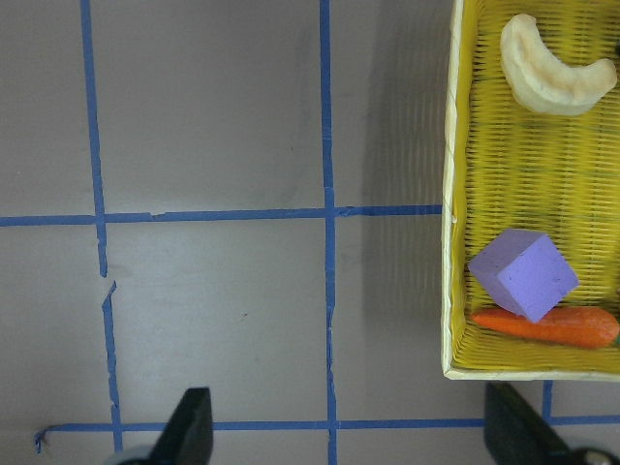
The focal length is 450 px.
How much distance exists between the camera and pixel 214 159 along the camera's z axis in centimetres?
47.0

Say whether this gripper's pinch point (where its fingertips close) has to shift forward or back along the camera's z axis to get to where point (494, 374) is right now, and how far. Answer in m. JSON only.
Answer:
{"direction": "forward", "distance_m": 0.250}

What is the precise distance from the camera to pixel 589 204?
46.1cm

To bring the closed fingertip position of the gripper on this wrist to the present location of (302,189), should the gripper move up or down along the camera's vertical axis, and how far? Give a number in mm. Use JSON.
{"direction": "up", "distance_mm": 105}

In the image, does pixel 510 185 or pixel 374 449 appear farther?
pixel 374 449

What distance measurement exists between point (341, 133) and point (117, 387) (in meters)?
0.373

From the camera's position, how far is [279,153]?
1.534 feet

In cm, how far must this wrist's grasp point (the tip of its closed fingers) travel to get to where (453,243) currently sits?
28.3

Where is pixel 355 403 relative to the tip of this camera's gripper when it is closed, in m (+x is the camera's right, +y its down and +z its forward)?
(0.037, 0.130, 0.338)

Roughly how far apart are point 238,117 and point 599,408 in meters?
0.503

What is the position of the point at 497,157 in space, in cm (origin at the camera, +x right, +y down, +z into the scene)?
(18.9, -7.8, 45.7)

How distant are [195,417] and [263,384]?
0.389m

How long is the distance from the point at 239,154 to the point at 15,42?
25.8cm

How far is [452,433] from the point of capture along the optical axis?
501 millimetres

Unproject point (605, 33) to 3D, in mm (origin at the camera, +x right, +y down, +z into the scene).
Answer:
(291, -198, 440)

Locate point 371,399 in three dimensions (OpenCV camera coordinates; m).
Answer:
(0.067, 0.183, 0.498)

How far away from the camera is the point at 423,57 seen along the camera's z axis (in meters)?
0.453

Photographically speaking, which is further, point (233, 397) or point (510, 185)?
point (233, 397)

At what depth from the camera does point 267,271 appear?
0.483 meters

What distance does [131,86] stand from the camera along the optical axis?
0.463m

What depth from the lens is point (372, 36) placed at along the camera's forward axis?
1.481 feet

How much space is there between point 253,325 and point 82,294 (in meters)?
0.190

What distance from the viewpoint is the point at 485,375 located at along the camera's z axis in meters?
0.412

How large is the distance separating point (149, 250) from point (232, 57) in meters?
0.219
